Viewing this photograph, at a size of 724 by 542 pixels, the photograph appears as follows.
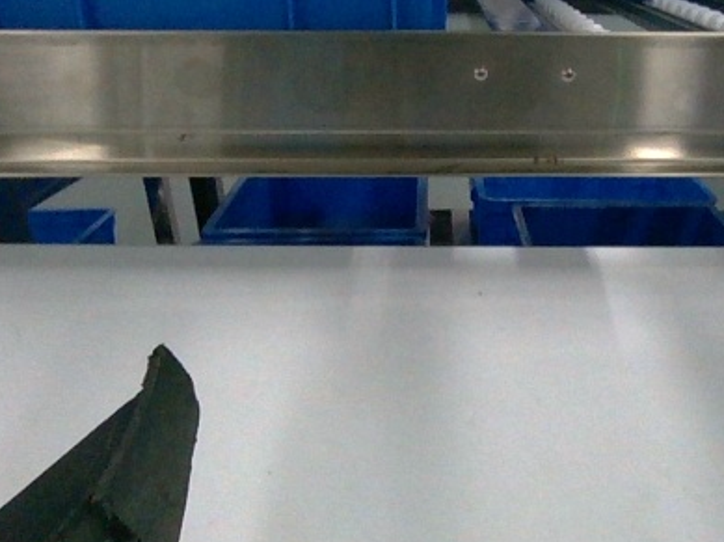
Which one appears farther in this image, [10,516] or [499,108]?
[499,108]

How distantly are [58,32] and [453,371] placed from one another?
33.3 centimetres

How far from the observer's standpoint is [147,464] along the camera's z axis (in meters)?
0.088

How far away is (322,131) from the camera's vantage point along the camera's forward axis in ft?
1.675

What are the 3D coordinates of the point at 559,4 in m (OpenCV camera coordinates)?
(0.225, -0.306, 0.824)

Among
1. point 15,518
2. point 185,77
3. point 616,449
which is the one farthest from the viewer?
point 185,77

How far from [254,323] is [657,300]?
0.940 feet

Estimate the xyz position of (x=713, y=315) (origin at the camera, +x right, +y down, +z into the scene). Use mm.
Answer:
(248, 32, 508)

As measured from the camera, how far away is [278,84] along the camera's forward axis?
49.6 cm

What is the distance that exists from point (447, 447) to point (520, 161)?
20.5 centimetres

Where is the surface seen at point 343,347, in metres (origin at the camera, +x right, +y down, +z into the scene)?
(-0.011, 0.050, 0.505)

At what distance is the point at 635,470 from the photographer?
403 millimetres

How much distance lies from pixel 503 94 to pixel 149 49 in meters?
0.231

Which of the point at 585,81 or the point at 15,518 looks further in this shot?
the point at 585,81

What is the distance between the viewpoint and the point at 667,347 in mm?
485

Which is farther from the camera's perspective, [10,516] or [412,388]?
[412,388]

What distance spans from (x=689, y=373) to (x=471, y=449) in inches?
6.10

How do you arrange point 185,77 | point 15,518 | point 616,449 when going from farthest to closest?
1. point 185,77
2. point 616,449
3. point 15,518

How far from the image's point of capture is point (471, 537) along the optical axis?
378 millimetres

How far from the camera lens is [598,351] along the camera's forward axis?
0.485 metres

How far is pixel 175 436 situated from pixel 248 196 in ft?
4.423

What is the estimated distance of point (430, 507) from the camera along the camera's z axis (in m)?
0.395

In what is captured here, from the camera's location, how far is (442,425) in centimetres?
44.2
